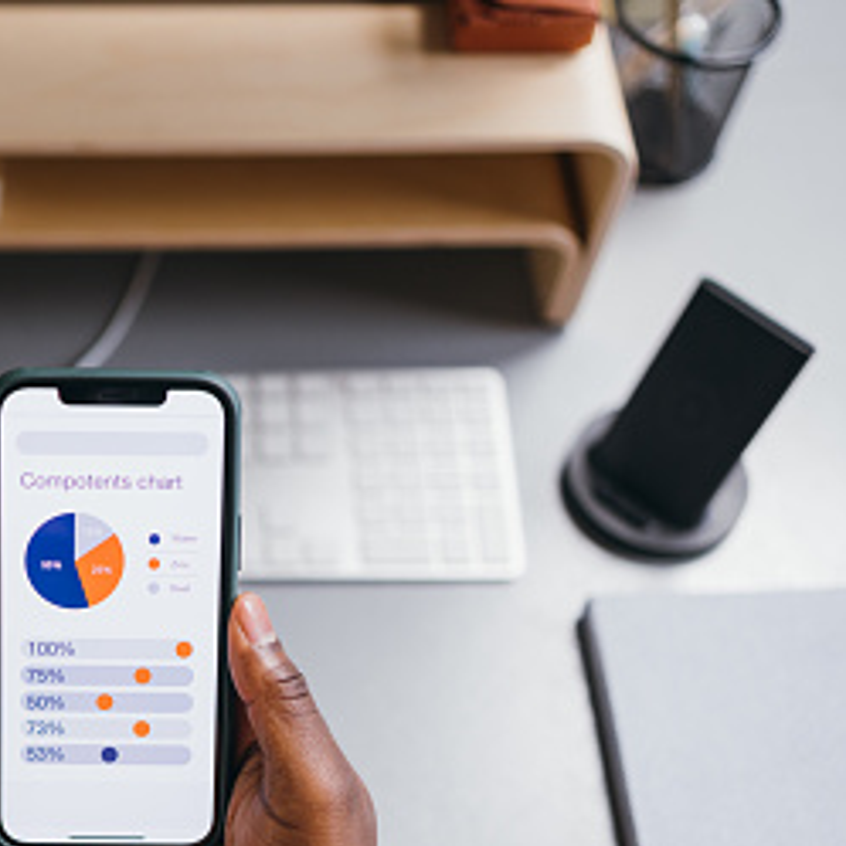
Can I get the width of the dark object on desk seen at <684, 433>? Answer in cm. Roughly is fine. About 6 cm.
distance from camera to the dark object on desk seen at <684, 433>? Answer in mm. Depth: 856 mm.
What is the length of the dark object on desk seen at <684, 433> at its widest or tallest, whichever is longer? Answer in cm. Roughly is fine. Best guess, 11 cm.
